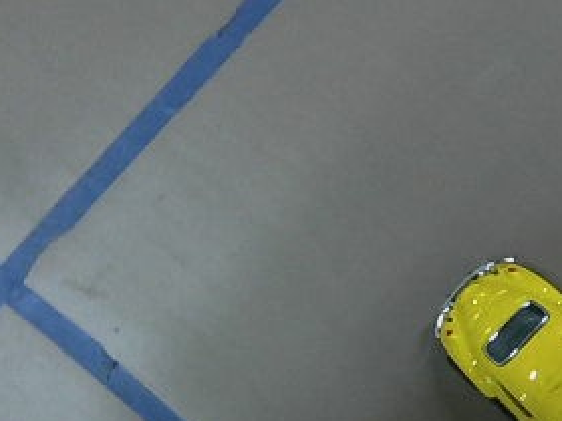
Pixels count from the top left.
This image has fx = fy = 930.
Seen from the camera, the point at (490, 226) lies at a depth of 33.4 centimetres.
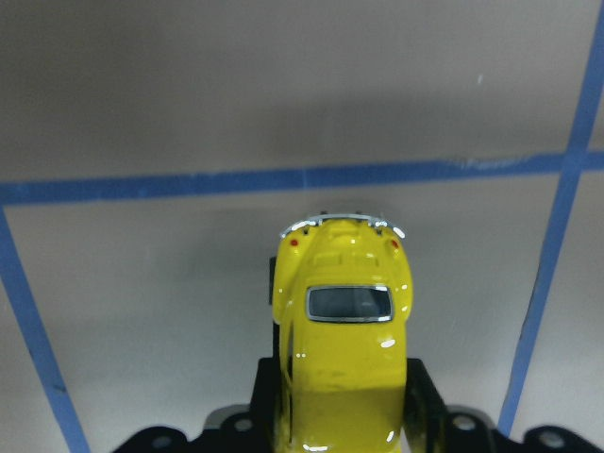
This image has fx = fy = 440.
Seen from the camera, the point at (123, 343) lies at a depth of 19.7 centimetres.
